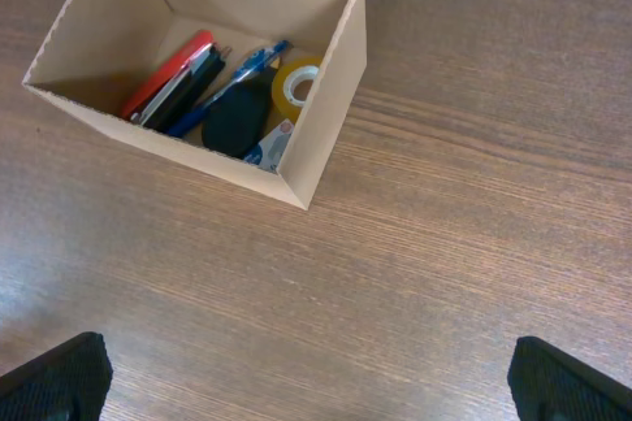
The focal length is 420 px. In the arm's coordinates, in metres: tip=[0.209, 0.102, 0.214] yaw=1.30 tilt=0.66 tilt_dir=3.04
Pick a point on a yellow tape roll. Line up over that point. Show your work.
Yellow tape roll: pixel (298, 72)
Where the gripper would land: (353, 314)
Error right in the image ≈ -0.040 m
Error up in the image ≈ 0.189 m
Image right, in the arm's axes = (cos(yaw), sin(yaw)) = (cos(1.30), sin(1.30)) = (0.267, 0.964)
Image up, in the arm's axes = (-sin(yaw), cos(yaw)) = (-0.964, 0.267)
Move = error right × image right + error up × image up = -0.040 × (0.267, 0.964) + 0.189 × (-0.964, 0.267) = (-0.193, 0.012) m
Target = tip + move = (0.209, 0.102) + (-0.193, 0.012) = (0.016, 0.114) m
Length of the move = √((-0.193)² + 0.012²) = 0.193 m
Lined up before the move (within 0.02 m)? 0.193 ≥ 0.02, so no
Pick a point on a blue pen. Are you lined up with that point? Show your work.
Blue pen: pixel (264, 57)
Where the gripper would land: (353, 314)
Error right in the image ≈ -0.070 m
Error up in the image ≈ 0.209 m
Image right, in the arm's axes = (cos(yaw), sin(yaw)) = (cos(1.30), sin(1.30)) = (0.267, 0.964)
Image up, in the arm's axes = (-sin(yaw), cos(yaw)) = (-0.964, 0.267)
Move = error right × image right + error up × image up = -0.070 × (0.267, 0.964) + 0.209 × (-0.964, 0.267) = (-0.220, -0.012) m
Target = tip + move = (0.209, 0.102) + (-0.220, -0.012) = (-0.011, 0.090) m
Length of the move = √((-0.220)² + (-0.012)²) = 0.220 m
Lined up (within 0.02 m)? 0.220 ≥ 0.02, so no
